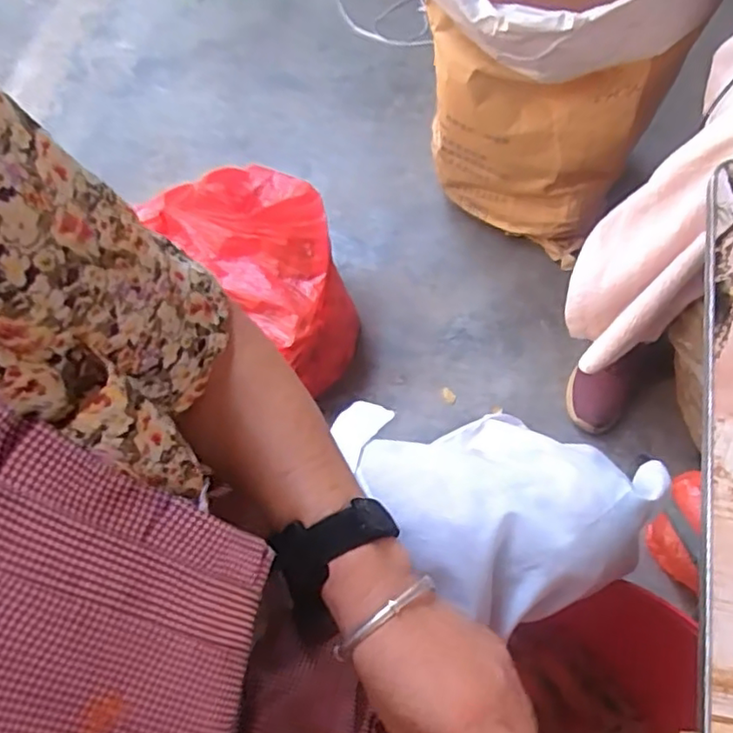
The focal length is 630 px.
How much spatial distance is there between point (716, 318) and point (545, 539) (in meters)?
0.215

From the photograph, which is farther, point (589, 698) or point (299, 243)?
point (299, 243)

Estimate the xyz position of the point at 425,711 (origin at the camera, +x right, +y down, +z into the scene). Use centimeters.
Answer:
(2.9, 16.2, 28.7)

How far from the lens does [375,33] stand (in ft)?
4.221

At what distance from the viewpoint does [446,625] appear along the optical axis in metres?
0.313

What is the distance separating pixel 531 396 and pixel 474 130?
39.7 centimetres

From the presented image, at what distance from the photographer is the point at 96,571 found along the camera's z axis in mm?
249

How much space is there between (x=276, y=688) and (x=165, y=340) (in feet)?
0.695

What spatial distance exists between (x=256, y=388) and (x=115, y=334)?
93mm

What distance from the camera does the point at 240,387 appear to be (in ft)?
1.184

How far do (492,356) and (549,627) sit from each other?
0.441 meters

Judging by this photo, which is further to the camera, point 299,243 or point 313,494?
point 299,243

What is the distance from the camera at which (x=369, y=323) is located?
1048 mm

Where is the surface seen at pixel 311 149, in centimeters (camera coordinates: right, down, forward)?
(-8.9, -39.0, 117.7)

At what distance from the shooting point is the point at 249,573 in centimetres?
28.3

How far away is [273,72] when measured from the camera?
4.114 ft

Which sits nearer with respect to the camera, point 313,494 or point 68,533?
point 68,533

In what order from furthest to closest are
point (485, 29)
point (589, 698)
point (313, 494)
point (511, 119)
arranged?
point (511, 119) > point (485, 29) > point (589, 698) > point (313, 494)

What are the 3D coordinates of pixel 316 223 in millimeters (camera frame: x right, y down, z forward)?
(-61, -195, 884)

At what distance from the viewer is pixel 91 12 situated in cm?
135.0

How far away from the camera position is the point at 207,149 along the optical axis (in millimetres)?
1197

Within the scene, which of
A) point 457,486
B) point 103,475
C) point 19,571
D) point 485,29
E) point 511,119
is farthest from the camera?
point 511,119

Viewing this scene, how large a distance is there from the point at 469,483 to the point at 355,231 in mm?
762
